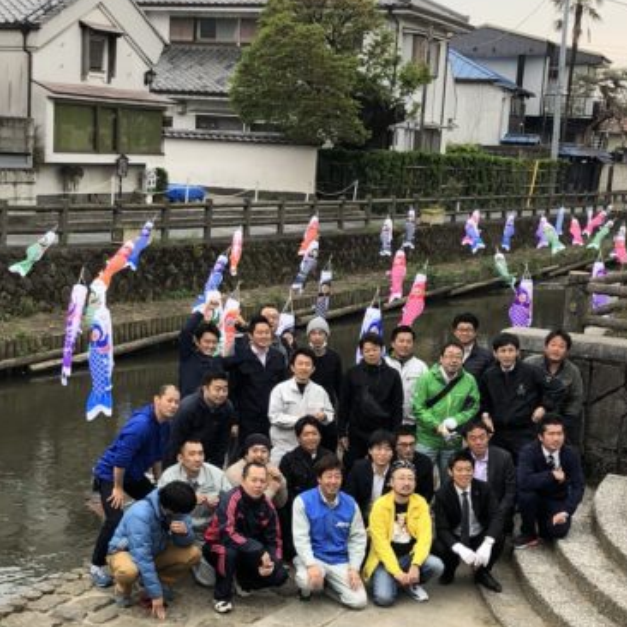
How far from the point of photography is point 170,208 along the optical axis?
87.9 ft

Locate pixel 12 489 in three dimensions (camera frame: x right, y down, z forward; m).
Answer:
(-3.60, 2.09, 13.91)

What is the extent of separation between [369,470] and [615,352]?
11.4 feet

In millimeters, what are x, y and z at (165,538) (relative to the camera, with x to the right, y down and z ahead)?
(-1119, 1702, 8838)

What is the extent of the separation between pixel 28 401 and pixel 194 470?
33.8 feet

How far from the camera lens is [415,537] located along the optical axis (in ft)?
29.9

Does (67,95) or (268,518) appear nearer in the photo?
(268,518)

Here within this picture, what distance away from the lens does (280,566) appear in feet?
29.3

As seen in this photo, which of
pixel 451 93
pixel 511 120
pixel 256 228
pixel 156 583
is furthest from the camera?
pixel 511 120

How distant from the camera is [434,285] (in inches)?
1351

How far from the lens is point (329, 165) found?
143 feet

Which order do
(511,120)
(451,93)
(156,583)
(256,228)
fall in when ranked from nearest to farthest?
(156,583), (256,228), (451,93), (511,120)

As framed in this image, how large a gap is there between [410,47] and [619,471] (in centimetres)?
4018

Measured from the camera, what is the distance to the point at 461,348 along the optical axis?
34.2 ft

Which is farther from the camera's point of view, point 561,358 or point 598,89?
point 598,89

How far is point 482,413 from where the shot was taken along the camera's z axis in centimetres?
1057

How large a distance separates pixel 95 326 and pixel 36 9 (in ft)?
69.3

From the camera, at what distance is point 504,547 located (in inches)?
400

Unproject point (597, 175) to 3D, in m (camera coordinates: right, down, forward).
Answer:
(15.63, -7.55, 67.71)

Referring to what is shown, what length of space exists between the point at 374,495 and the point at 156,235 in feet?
57.2

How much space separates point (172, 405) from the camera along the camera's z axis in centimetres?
943

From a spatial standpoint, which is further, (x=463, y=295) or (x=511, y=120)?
(x=511, y=120)

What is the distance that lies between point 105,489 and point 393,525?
7.42 feet
